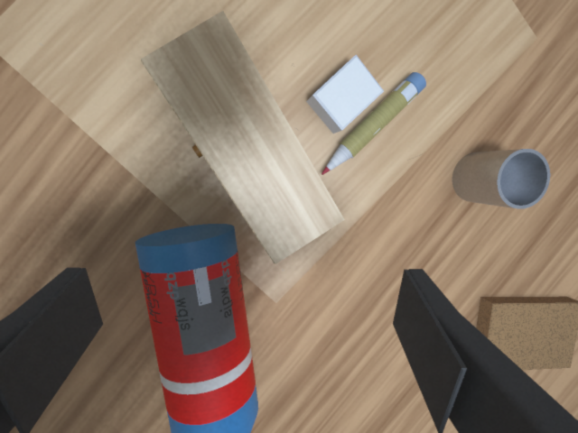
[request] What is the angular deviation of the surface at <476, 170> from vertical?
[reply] 0°.
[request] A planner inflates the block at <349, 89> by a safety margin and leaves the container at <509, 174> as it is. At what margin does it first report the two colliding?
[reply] 0.09 m.
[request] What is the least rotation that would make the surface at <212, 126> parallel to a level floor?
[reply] 0°.
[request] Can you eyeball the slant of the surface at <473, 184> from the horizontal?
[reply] 90°.
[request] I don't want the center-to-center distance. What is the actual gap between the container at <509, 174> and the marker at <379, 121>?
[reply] 0.06 m.
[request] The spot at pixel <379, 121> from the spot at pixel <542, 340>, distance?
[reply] 0.23 m.
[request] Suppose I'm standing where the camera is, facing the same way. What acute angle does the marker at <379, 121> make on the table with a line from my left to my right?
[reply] 44°.
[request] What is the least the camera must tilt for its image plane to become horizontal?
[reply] 12°.
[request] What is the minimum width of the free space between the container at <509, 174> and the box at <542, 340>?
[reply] 0.08 m.
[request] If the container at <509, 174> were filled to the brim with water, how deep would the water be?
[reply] 0.04 m.
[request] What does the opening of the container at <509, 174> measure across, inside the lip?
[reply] 0.03 m.
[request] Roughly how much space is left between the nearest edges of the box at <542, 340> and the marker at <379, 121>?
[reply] 0.17 m.
